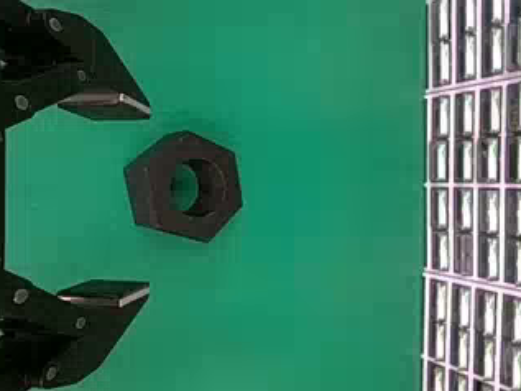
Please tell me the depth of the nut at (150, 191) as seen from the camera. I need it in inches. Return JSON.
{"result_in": 10.8}
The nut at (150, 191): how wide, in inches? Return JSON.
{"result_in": 3.7}
